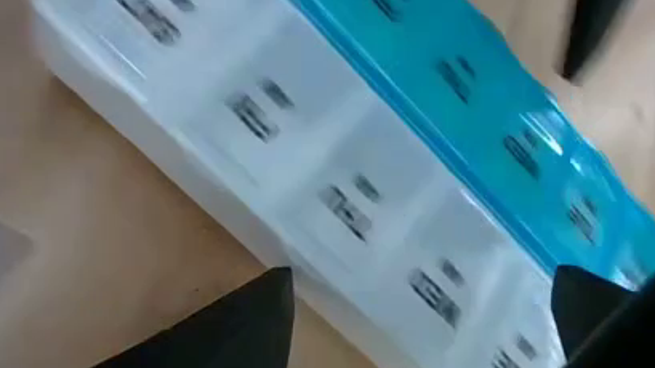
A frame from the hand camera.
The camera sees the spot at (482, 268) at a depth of 116 millimeters.
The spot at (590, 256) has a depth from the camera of 131 millimeters.
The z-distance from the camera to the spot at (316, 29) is 118 millimeters.
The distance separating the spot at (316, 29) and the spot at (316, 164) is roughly 32 millimeters.
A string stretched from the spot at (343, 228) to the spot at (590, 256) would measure 71 millimeters.
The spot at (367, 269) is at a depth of 107 millimeters.
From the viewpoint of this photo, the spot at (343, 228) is 108 millimeters away.
